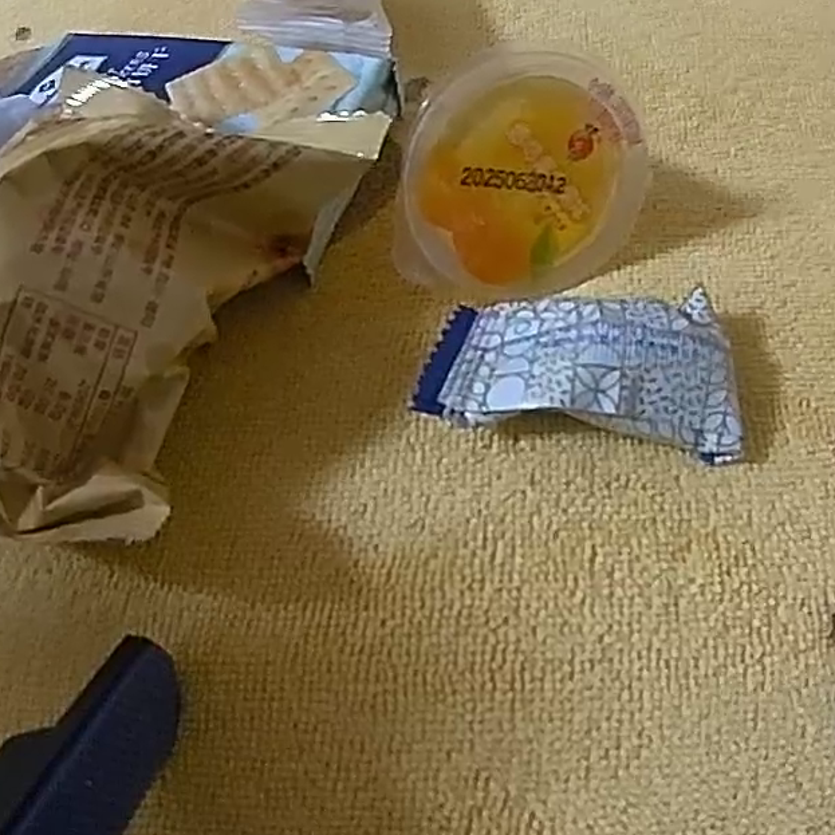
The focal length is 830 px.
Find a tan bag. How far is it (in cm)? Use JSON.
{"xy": [77, 302], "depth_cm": 10.8}
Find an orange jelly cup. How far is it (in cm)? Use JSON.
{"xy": [519, 188], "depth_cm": 13.9}
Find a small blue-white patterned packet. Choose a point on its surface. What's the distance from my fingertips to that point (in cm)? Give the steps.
Where the fingertips would meet: pixel (516, 641), depth ~ 12.9 cm
Small blue-white patterned packet: pixel (586, 375), depth ~ 12.3 cm
Forward = object depth - fingertip depth = 12.3 - 12.9 = -0.6 cm
Right of the fingertips ~ 1.0 cm
Down from the fingertips ~ -4.2 cm
Distance = sqrt(forward**2 + right**2 + down**2) = sqrt((-0.6)**2 + 1.0**2 + (-4.2)**2) = 4.4 cm
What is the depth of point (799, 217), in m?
0.163
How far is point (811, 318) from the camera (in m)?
0.147
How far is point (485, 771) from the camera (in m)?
0.104
